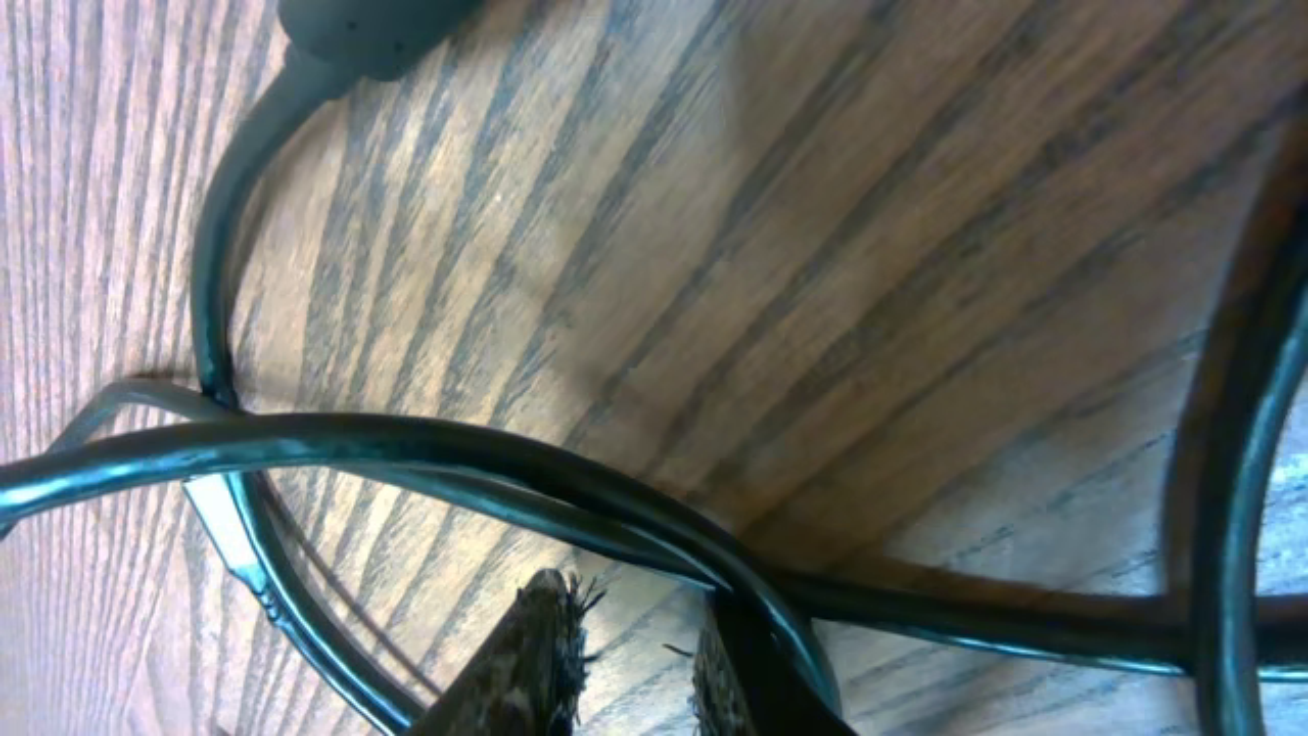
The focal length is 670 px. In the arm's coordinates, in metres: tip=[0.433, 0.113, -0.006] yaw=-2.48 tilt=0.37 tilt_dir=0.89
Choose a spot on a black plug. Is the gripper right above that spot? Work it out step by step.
Black plug: pixel (370, 37)
Going straight down, the gripper lands at: (659, 582)
Error right in the image ≈ -0.035 m
Error up in the image ≈ 0.073 m
Image right, in the arm's axes = (cos(yaw), sin(yaw)) = (cos(-2.48), sin(-2.48)) = (-0.789, -0.614)
Image up, in the arm's axes = (-sin(yaw), cos(yaw)) = (0.614, -0.789)
Move = error right × image right + error up × image up = -0.035 × (-0.789, -0.614) + 0.073 × (0.614, -0.789) = (0.072, -0.036) m
Goal = tip + move = (0.433, 0.113) + (0.072, -0.036) = (0.505, 0.077) m
Distance to move = √(0.072² + (-0.036)²) = 0.080 m
Lined up (within 0.02 m)? 0.080 ≥ 0.02, so no
